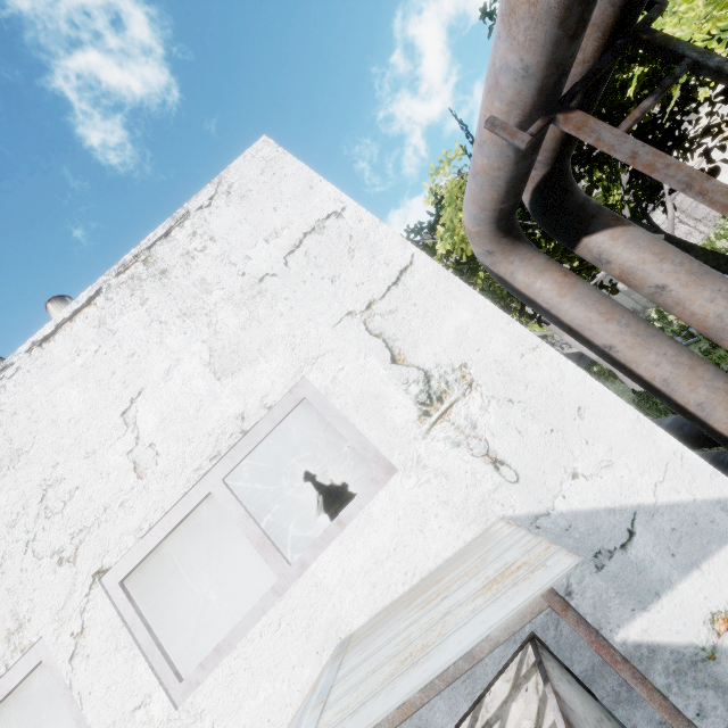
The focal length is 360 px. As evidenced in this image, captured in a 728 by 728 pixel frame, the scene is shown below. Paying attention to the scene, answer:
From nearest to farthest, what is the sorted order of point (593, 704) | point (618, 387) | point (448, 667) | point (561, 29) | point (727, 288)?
point (448, 667), point (561, 29), point (593, 704), point (727, 288), point (618, 387)

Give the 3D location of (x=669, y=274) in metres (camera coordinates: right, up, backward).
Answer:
(3.37, 0.99, -4.02)

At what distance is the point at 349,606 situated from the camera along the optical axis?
308 cm

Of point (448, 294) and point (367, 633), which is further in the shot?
point (448, 294)

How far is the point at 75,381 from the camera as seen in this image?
4.07 metres

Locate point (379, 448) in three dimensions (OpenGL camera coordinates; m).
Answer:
(0.14, -0.80, -3.43)

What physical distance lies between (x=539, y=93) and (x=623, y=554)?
3577 millimetres

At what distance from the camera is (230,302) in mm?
4102

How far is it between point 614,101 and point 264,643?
9276mm

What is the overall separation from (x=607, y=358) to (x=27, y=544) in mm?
6355

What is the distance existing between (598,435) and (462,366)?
1.31 meters

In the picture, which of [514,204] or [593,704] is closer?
[593,704]

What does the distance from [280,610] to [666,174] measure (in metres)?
4.47

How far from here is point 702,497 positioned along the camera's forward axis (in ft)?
9.77

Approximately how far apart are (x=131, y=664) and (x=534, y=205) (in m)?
6.32

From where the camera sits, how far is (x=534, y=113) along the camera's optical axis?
2.73 metres

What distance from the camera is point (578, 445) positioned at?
321 centimetres

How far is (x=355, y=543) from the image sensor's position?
322 cm

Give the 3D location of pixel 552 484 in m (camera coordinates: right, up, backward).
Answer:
(1.63, -1.04, -3.15)

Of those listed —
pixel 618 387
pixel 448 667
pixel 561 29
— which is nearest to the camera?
pixel 448 667

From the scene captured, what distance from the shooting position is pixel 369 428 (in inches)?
138

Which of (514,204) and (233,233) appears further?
(233,233)

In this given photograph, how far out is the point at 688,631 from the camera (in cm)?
274
